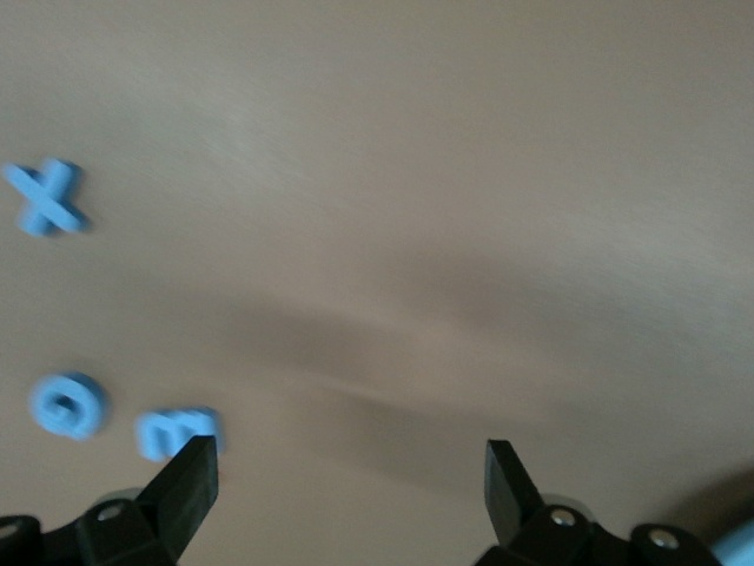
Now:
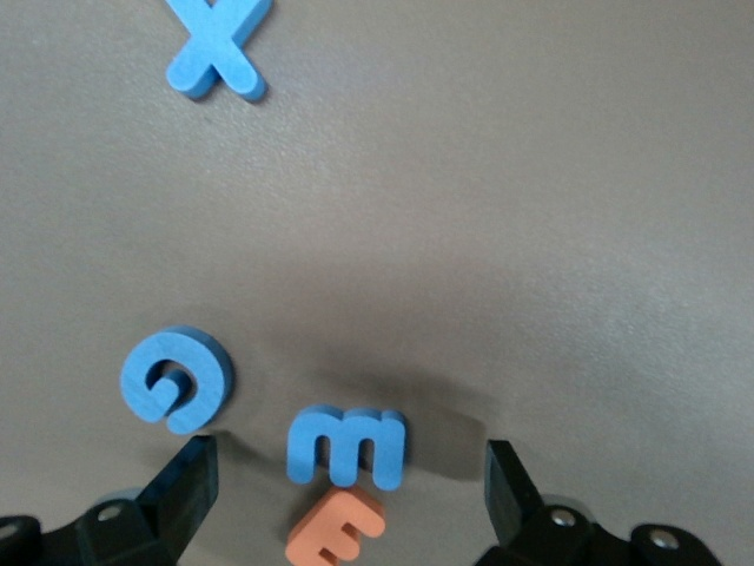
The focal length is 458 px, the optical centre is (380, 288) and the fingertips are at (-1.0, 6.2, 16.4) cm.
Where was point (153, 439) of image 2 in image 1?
[61, 446]
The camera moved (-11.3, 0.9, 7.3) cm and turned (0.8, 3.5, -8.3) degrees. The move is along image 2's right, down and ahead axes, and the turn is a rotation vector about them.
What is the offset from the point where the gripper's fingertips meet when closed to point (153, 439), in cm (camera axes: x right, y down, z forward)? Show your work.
Match in image 1: (61, 446)
Lens distortion: small
Without the rotation = (61, 446) rotated by (-0.8, -3.5, 8.3) degrees = (-5, 409)
Disparity in x = -5 - 153 = -158 px
Pixels from centre = -5 - 380 = -385 px
Depth = (focal length * move right - pixels from centre * move ahead) / disparity = (458 * (-11.3) - (-385) * 7.3) / (-158) = (-5175.4 - (-2810.5)) / (-158) = -2364.9 / (-158) = 15.0 cm
Right of the camera = (x - centre x) * depth / focal length = (153 - 380) * 15.0 / 458 = -7.4 cm
Down from the camera = (y - centre y) * depth / focal length = (439 - 288) * 15.0 / 458 = 4.9 cm
Offset = (right, down, depth) - fingertips = (-7.4, 4.9, 15.0) - (-1.0, 6.2, 16.4) = (-6.4, -1.3, -1.4) cm
Between the fingers? no
